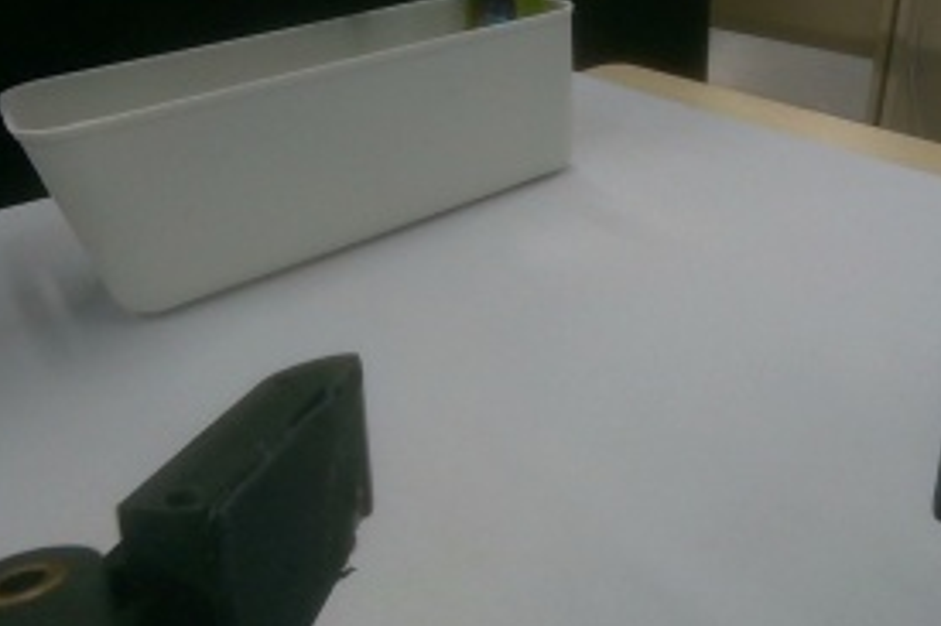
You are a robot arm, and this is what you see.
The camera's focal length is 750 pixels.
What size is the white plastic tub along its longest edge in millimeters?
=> 255
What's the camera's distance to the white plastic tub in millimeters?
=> 335
